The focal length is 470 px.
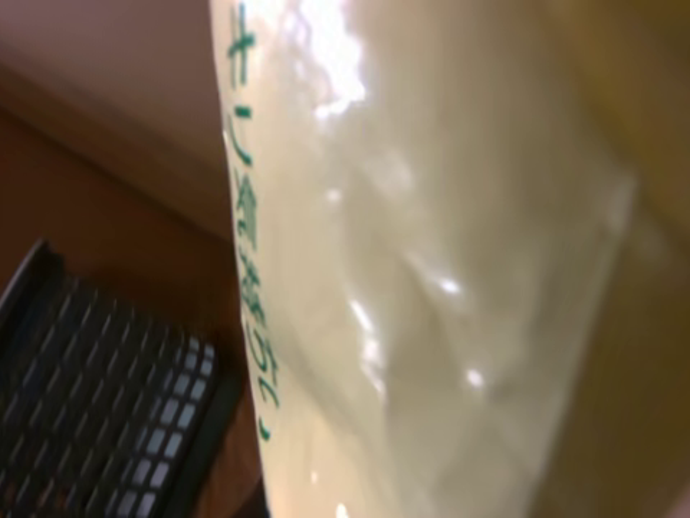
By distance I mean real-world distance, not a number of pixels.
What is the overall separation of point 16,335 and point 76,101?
453 millimetres

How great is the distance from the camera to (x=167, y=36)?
0.556 m

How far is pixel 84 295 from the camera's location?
511 mm

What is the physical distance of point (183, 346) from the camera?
0.568 m

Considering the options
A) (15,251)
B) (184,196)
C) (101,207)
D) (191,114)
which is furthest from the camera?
(184,196)

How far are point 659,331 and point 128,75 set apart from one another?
27.93 inches

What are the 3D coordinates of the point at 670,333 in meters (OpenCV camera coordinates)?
(0.100, 0.023, 0.141)

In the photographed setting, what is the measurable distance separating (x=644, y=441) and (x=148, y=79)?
0.693 metres

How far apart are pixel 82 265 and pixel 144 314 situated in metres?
0.311

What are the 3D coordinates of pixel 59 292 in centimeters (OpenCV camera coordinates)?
(-30.0, 3.6, 49.3)

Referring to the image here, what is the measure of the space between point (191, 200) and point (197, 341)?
0.378 metres

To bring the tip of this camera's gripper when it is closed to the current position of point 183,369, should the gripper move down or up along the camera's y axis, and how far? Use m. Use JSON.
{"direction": "down", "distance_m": 0.097}

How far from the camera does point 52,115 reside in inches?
31.34

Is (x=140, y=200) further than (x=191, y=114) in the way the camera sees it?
Yes

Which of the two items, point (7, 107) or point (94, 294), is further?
point (7, 107)

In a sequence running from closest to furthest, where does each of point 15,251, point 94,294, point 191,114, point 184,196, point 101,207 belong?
point 94,294
point 191,114
point 15,251
point 101,207
point 184,196

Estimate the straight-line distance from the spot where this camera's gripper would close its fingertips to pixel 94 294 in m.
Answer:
0.510

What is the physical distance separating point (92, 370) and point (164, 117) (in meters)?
0.392

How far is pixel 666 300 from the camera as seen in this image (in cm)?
14.1

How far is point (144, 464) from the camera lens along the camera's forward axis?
1.756 ft

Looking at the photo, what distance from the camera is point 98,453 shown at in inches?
19.87

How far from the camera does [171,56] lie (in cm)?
58.4

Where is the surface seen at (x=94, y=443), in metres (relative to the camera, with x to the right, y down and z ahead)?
(-0.270, 0.199, 0.502)

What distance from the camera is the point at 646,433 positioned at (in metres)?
0.143

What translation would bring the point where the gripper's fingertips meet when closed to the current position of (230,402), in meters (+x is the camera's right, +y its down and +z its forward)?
(-0.146, 0.147, 0.499)

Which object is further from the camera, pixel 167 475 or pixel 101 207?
pixel 101 207

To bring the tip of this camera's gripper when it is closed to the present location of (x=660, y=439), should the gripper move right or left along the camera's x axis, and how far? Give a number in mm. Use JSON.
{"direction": "right", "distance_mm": 98}
